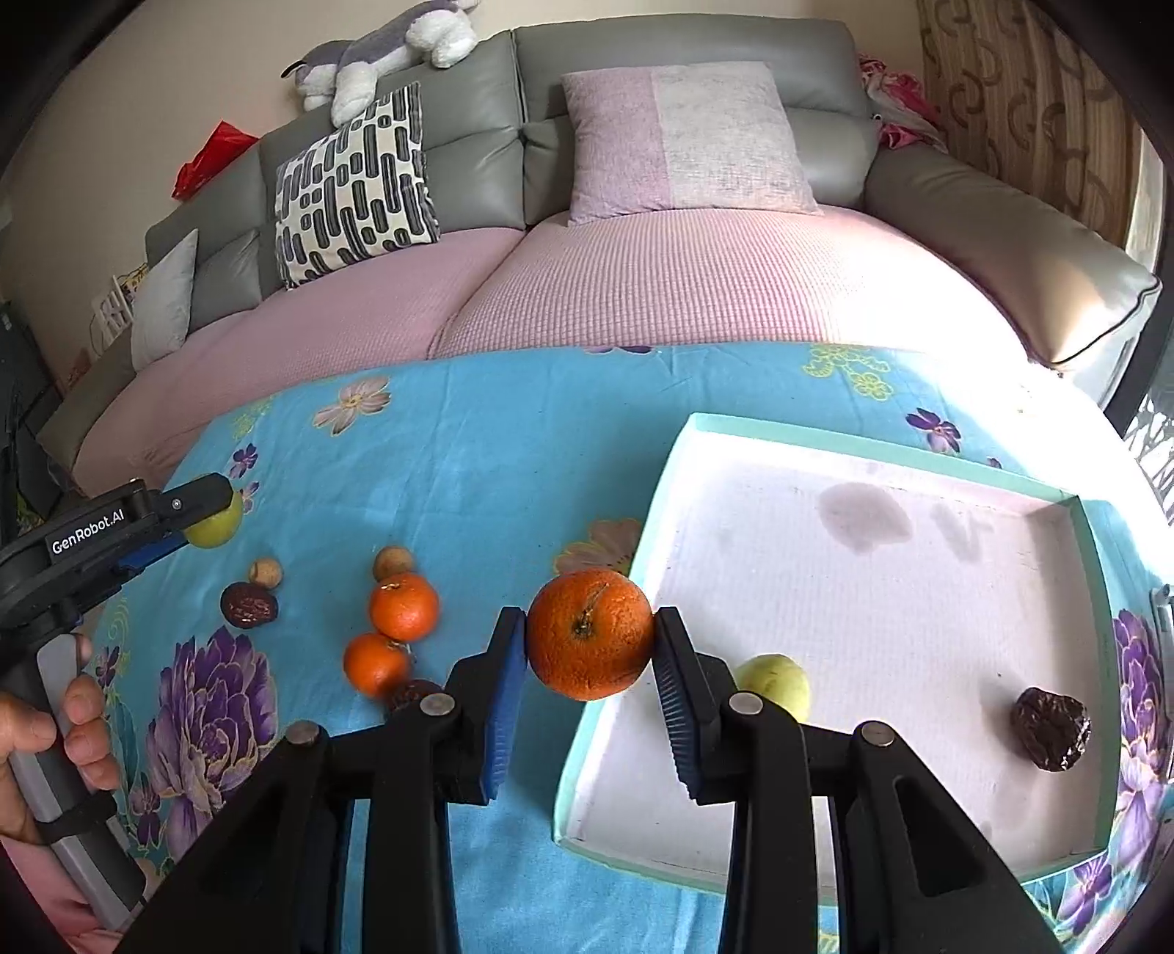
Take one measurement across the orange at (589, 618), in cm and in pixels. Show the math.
Real size ~ 3.5 cm
Edge pixels: (589, 569), (589, 700)
Apparent size = 700 - 569 = 131 px
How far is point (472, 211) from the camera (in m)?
0.764
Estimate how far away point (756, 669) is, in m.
0.153
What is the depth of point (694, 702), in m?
0.076
